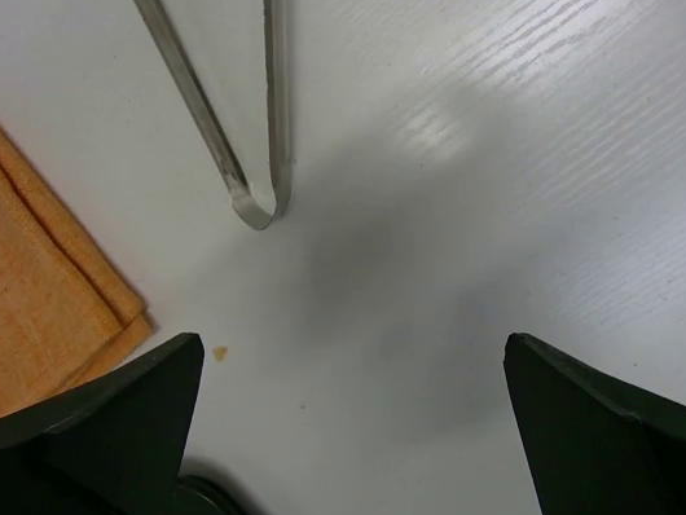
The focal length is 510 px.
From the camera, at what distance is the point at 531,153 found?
0.208 metres

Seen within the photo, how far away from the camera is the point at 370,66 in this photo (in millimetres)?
214

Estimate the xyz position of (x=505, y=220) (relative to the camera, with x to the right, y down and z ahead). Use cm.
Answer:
(7.0, -1.6, 21.7)

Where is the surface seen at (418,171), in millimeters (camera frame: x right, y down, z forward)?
(33, -37, 221)

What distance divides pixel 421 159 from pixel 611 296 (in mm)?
102

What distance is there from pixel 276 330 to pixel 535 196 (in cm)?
13.9

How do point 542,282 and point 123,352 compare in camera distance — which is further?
point 123,352

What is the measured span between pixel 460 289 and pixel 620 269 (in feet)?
0.223

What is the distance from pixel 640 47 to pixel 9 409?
1.189 feet

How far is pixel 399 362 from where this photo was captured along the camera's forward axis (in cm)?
24.8

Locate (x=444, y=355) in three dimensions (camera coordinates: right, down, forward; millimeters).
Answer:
(49, 47, 241)

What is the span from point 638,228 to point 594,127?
0.150 feet

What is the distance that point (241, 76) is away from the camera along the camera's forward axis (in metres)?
0.228

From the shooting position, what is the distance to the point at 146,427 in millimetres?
110

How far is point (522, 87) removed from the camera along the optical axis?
0.202 metres

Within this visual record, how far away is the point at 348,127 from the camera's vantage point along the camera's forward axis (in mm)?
223

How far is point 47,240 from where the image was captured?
256mm

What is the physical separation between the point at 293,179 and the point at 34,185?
0.134 m

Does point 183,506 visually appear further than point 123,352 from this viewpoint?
Yes

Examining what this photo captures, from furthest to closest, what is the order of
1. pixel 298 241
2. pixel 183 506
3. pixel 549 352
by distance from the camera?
1. pixel 183 506
2. pixel 298 241
3. pixel 549 352

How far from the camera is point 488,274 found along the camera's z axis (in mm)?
225

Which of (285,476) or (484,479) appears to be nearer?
(484,479)

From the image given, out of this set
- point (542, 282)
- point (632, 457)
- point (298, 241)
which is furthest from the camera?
point (298, 241)
